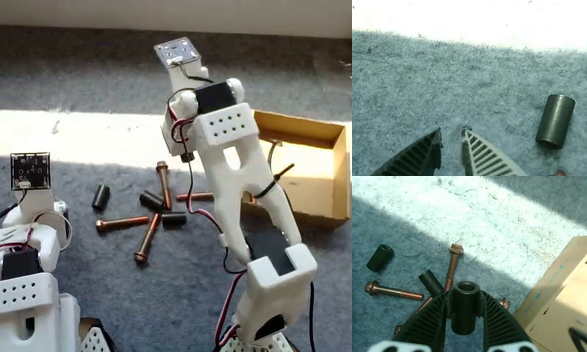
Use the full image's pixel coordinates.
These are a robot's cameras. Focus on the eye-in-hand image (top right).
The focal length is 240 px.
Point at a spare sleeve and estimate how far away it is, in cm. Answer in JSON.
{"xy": [555, 120], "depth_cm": 15.9}
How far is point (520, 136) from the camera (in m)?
0.172
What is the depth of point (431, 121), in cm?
18.4
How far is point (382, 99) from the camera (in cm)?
19.6
